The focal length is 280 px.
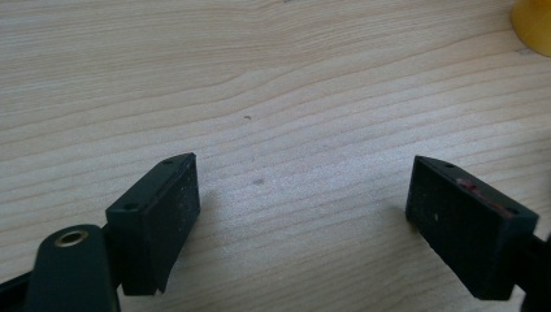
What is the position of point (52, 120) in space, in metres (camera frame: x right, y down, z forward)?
(-0.097, -0.016, 0.121)

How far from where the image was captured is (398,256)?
96mm

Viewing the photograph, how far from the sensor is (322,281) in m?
0.092

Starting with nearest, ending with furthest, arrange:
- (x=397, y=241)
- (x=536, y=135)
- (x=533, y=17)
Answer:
(x=397, y=241)
(x=536, y=135)
(x=533, y=17)

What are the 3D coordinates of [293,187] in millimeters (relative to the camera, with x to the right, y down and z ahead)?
(7, 12, 108)

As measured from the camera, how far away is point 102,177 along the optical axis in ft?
0.358

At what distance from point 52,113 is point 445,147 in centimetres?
16.9

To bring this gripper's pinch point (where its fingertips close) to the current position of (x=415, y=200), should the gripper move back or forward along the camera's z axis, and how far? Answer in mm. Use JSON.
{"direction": "back", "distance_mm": 26}

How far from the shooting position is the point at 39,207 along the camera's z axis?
0.103m

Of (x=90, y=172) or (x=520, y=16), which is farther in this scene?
(x=520, y=16)

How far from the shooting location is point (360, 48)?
0.472 feet

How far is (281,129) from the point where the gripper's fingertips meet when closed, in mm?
21

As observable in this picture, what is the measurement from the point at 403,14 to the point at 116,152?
163 mm

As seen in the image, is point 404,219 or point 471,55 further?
point 471,55

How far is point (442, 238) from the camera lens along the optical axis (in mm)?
76

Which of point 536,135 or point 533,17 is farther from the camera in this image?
point 533,17

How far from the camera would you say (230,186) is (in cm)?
10.8

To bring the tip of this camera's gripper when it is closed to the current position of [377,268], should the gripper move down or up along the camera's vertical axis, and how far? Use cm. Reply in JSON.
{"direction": "down", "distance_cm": 3.0}

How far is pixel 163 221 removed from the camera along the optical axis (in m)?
0.067

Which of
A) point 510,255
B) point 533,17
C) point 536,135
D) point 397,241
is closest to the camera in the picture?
point 510,255

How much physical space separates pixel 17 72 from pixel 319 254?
16.1cm

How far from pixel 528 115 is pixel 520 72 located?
0.087ft

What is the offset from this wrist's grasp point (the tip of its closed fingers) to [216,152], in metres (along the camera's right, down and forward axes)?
(-0.034, -0.009, 0.001)

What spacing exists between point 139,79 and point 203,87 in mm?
31

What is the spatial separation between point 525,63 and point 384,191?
0.108 m

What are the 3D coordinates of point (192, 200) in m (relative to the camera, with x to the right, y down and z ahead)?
(-0.025, 0.014, 0.086)

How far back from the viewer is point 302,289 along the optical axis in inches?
3.58
